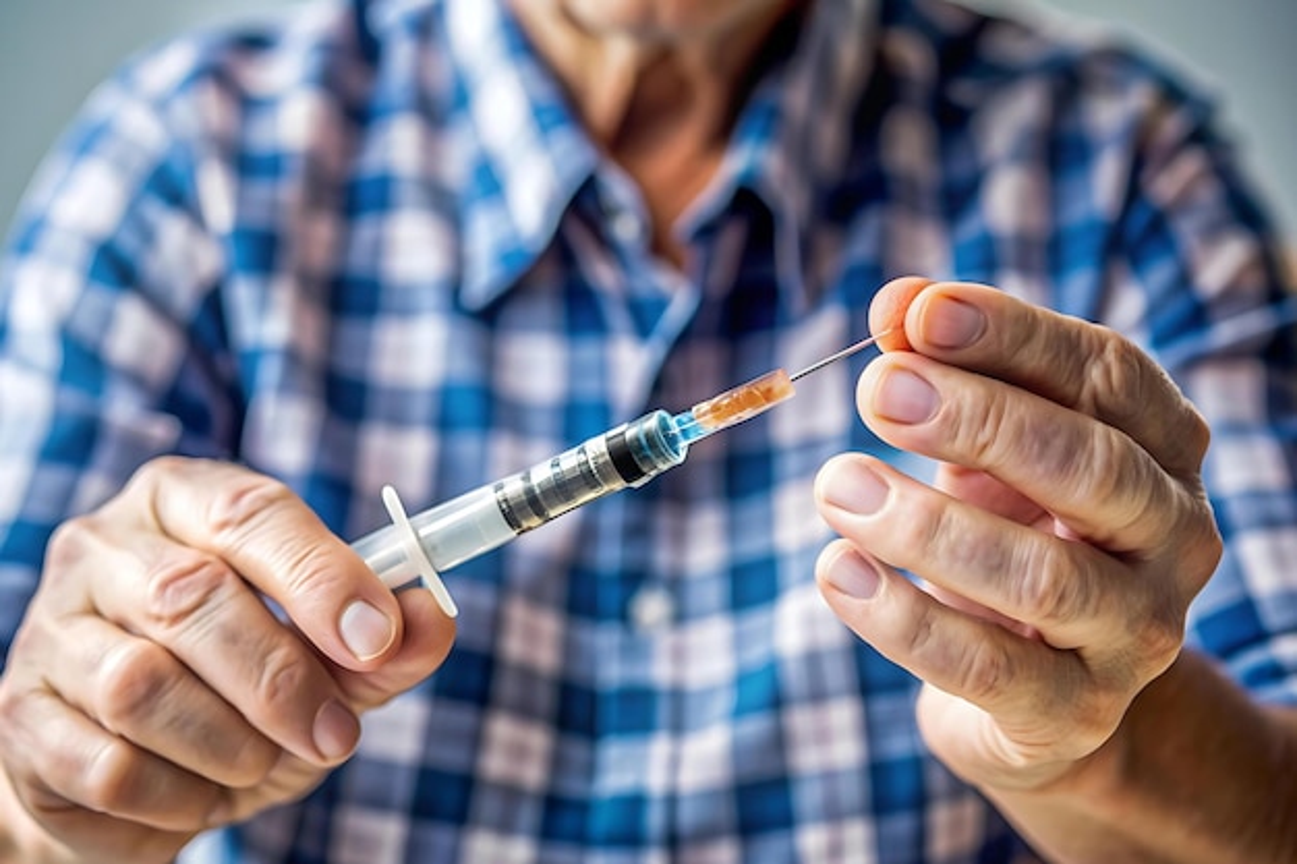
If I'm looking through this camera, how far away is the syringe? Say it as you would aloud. three hundred forty-seven millimetres
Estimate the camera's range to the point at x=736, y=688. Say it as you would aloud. four hundred twenty-three millimetres
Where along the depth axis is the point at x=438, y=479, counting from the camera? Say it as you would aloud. four hundred thirty millimetres
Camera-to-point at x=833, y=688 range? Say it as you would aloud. four hundred twenty millimetres
